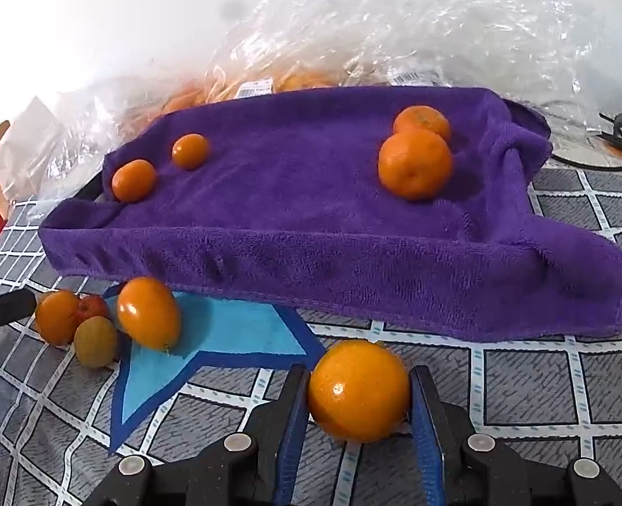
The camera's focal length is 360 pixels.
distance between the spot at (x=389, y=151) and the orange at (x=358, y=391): 135 millimetres
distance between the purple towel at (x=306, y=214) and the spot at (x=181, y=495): 166 millimetres
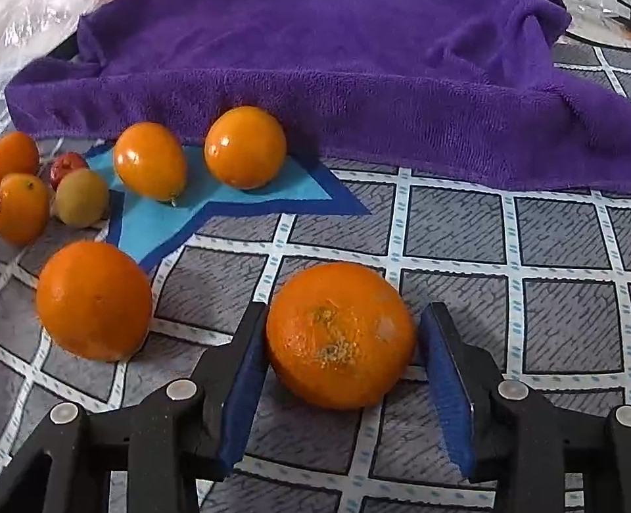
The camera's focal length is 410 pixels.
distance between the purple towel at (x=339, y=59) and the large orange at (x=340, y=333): 173 millimetres
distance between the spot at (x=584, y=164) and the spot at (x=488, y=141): 45 millimetres
